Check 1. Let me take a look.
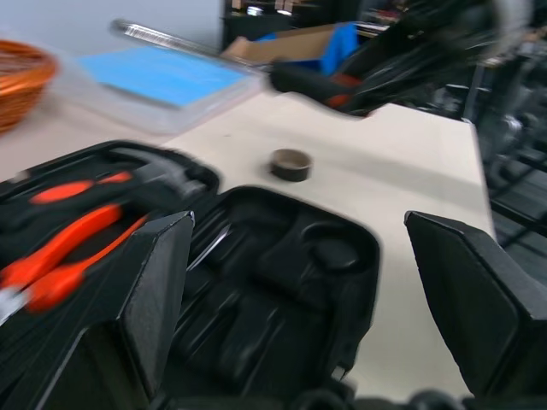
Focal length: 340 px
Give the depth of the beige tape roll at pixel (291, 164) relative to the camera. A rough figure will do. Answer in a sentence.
The beige tape roll at pixel (291, 164) is at a depth of 40 cm.
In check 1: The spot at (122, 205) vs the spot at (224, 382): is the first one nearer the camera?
No
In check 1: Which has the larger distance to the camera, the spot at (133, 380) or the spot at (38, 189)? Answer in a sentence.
Between the spot at (133, 380) and the spot at (38, 189), the more distant from the lens is the spot at (38, 189).
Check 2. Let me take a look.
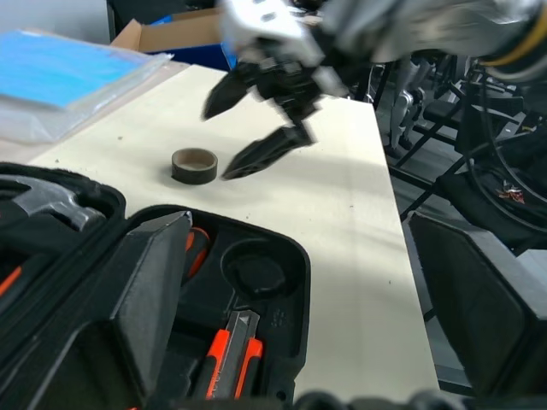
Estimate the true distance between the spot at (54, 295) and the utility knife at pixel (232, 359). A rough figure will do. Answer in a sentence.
Measured in 3D, the distance from the spot at (54, 295) to the utility knife at pixel (232, 359) is 11 cm.
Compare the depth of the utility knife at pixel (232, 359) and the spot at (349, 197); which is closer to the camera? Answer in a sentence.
Depth-wise, of the utility knife at pixel (232, 359) and the spot at (349, 197), the nearer is the utility knife at pixel (232, 359).
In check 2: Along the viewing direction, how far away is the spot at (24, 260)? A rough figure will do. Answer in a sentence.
From the look of it, the spot at (24, 260) is 20 cm from the camera.
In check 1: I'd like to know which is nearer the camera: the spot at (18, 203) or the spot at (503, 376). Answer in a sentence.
Of the two, the spot at (18, 203) and the spot at (503, 376), the one nearest the camera is the spot at (503, 376).
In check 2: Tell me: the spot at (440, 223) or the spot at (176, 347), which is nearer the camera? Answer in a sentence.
Depth-wise, of the spot at (440, 223) and the spot at (176, 347), the nearer is the spot at (440, 223).
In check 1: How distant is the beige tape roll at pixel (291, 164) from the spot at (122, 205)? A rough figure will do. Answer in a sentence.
The straight-line distance between the spot at (122, 205) and the beige tape roll at pixel (291, 164) is 21 cm.
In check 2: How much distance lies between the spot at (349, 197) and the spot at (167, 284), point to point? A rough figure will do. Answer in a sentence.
As the crow flies, the spot at (349, 197) to the spot at (167, 284) is 33 cm.
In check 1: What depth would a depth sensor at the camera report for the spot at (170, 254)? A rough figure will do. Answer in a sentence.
From where the picture was taken, the spot at (170, 254) is about 8 cm away.
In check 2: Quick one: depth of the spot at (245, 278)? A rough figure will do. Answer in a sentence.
The range from the camera to the spot at (245, 278) is 24 cm.
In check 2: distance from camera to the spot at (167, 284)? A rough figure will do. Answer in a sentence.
The photo places the spot at (167, 284) at a depth of 8 cm.
